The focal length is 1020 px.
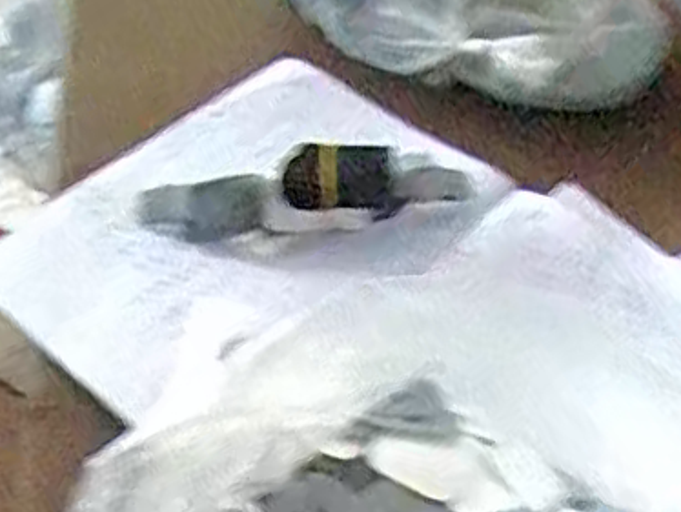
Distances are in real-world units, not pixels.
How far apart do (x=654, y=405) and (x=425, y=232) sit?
0.139 metres

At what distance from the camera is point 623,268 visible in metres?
0.533

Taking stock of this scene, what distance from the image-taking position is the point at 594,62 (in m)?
0.592

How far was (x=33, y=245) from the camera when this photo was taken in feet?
1.729

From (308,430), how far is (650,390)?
0.170 meters

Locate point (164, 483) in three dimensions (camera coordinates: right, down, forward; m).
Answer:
(-0.066, 0.085, 0.374)

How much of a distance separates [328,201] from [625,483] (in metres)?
0.197

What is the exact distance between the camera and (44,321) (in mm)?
496

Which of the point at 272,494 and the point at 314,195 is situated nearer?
the point at 272,494

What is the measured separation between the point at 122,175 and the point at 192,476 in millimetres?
223

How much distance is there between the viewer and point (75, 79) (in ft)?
3.196

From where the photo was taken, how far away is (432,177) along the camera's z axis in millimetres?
545

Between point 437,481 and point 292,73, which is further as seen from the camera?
point 292,73

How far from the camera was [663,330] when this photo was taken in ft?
1.661

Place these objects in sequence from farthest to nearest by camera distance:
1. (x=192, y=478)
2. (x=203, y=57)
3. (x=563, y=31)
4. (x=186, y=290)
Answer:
(x=203, y=57) → (x=563, y=31) → (x=186, y=290) → (x=192, y=478)

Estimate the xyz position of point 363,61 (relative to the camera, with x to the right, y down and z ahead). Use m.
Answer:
(0.013, -0.118, 0.635)

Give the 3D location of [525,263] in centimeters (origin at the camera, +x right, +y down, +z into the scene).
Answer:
(9.2, 0.4, 52.6)

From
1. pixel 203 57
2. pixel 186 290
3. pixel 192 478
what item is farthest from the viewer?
pixel 203 57

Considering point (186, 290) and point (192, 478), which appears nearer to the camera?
point (192, 478)

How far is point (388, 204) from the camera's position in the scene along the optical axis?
536mm

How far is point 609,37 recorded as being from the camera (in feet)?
1.934

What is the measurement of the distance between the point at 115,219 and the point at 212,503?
7.58 inches

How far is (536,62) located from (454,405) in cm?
22.9
